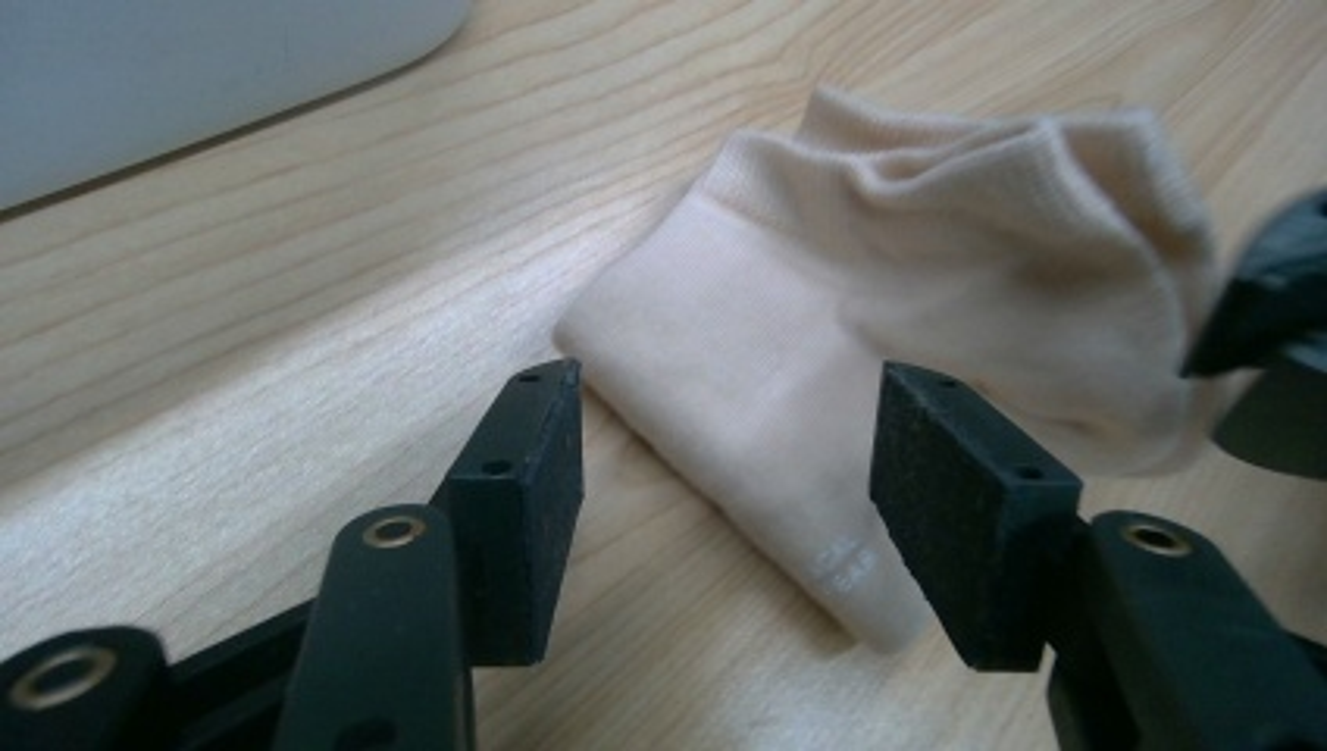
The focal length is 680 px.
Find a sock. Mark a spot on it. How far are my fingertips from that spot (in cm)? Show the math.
Where the fingertips would meet: pixel (721, 421), depth ≈ 11.4 cm
Sock: pixel (909, 295), depth ≈ 12.1 cm
Forward = object depth − fingertip depth = 12.1 − 11.4 = 0.7 cm
Right of the fingertips ≈ 3.4 cm
Down from the fingertips ≈ -2.2 cm
Total distance = √(forward² + right² + down²) = √(0.7² + 3.4² + (-2.2)²) = 4.1 cm
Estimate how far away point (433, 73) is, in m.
0.148
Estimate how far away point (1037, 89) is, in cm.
21.4
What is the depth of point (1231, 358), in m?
0.073
